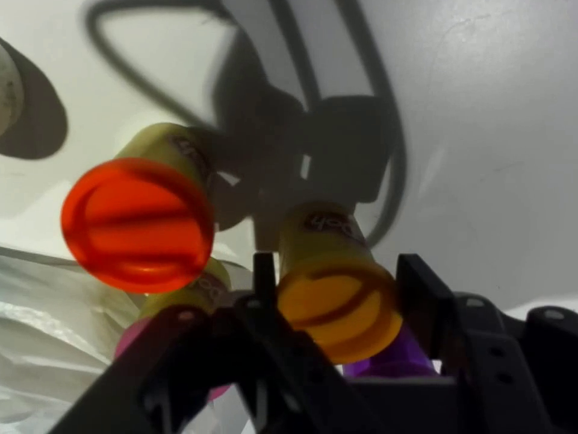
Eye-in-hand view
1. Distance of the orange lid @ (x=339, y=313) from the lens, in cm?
16.3
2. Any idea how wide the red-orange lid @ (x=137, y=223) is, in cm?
5.0
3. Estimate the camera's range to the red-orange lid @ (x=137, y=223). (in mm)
150
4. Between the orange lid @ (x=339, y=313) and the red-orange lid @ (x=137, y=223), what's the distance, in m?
0.080
